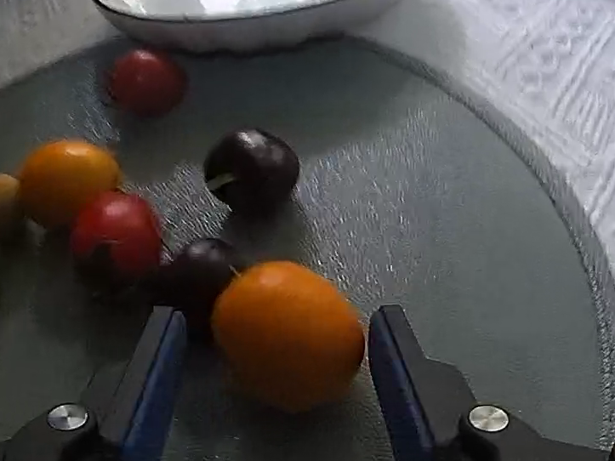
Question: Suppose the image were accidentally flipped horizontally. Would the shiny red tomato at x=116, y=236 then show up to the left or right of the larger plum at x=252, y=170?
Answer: Right

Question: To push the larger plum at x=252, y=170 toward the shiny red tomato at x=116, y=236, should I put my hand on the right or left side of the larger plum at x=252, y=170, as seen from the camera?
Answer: Right

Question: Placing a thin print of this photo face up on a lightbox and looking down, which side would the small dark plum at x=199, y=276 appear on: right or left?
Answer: Left

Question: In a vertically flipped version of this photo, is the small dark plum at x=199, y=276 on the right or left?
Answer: Left

